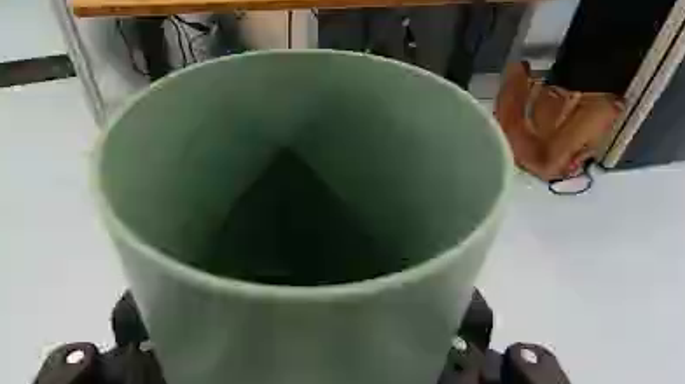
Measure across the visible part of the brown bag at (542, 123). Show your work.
True size: about 38.6 cm
Endpoints: (494, 106), (604, 146)
Apparent size = sqrt((604 - 494)^2 + (146 - 106)^2) = 117 px
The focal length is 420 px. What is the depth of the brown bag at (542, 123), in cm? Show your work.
Distance from the camera = focal length * true size / apparent size = 420 * 38.6 / 117 = 138.6 cm
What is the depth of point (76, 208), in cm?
135.2
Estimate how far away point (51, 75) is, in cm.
201.0
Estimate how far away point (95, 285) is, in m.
1.13
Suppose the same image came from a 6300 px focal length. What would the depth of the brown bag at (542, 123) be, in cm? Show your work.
Distance from the camera = focal length * true size / apparent size = 6300 * 38.6 / 117 = 2078.5 cm
